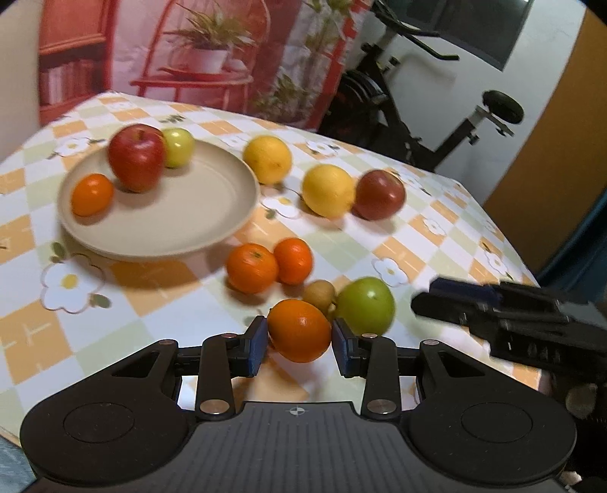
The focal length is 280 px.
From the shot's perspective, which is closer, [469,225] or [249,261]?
[249,261]

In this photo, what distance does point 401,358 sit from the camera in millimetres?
97

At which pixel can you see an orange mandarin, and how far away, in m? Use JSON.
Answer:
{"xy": [299, 330], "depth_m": 0.150}

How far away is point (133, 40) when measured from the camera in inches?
19.40

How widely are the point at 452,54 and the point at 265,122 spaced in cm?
124.8

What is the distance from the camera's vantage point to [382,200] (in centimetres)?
31.0

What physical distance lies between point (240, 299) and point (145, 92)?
79.8 centimetres

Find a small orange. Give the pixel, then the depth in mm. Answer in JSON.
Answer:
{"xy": [91, 194], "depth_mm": 189}

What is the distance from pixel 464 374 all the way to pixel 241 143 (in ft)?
1.302

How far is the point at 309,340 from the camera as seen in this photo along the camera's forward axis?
0.489 ft

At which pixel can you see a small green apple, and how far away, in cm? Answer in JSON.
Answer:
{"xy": [178, 147], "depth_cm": 26.5}

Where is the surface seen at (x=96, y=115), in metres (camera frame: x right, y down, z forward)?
(-0.334, -0.233, 0.339)

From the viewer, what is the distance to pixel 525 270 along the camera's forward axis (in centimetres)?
42.8

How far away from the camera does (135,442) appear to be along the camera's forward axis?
0.041 m

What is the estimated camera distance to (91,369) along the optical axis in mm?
131

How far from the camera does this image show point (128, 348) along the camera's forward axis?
15.2cm

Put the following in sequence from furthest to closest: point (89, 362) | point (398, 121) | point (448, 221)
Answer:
point (398, 121), point (448, 221), point (89, 362)

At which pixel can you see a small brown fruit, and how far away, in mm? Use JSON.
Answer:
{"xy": [318, 294], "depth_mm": 208}

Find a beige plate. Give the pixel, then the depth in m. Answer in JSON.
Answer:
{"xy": [213, 212], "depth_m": 0.256}

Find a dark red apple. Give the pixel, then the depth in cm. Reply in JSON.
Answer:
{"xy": [379, 194], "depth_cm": 30.9}

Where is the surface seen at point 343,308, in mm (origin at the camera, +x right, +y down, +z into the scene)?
(32, 37, 198)

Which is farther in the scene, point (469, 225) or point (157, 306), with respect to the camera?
point (469, 225)

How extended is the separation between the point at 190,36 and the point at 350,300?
86.8 centimetres
